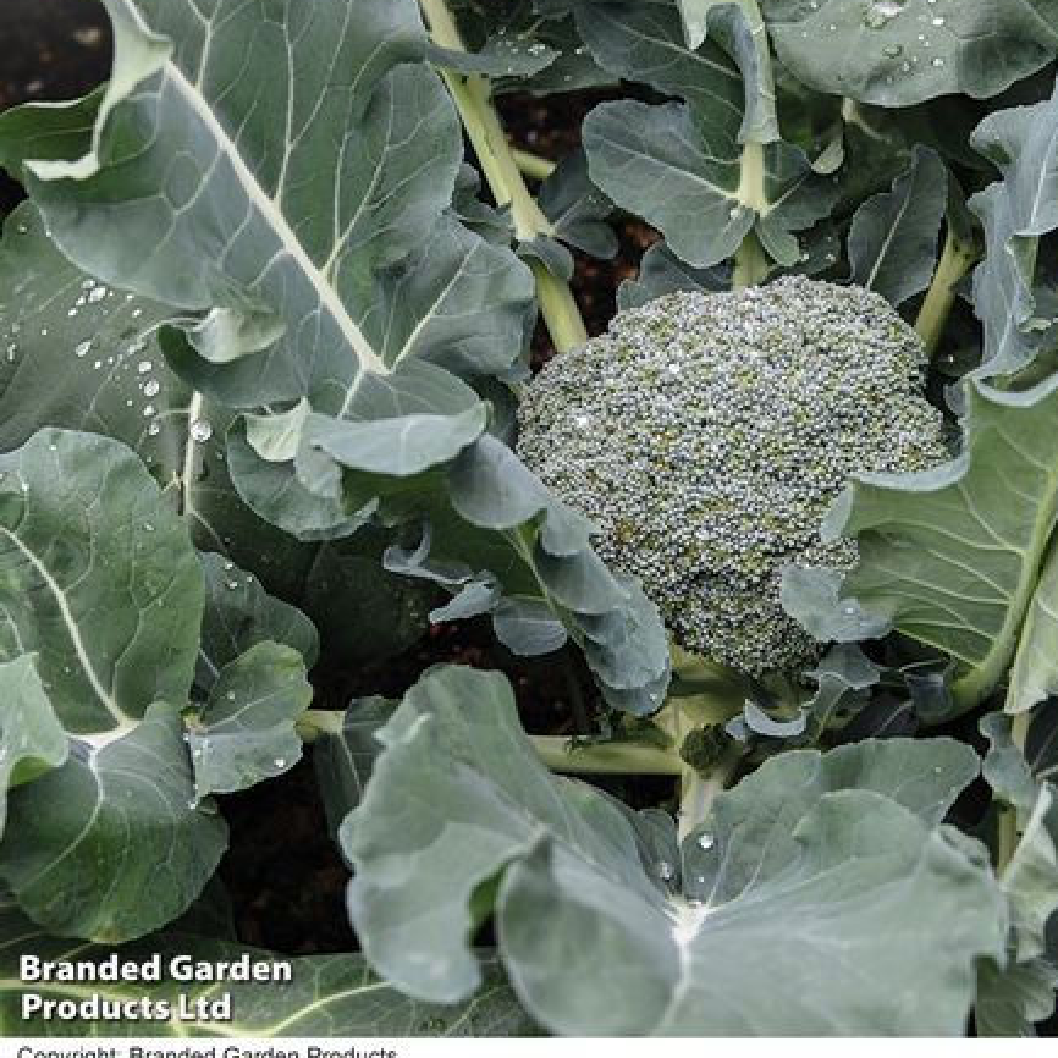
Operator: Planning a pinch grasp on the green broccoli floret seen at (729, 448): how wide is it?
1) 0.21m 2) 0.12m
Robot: 2) 0.12m
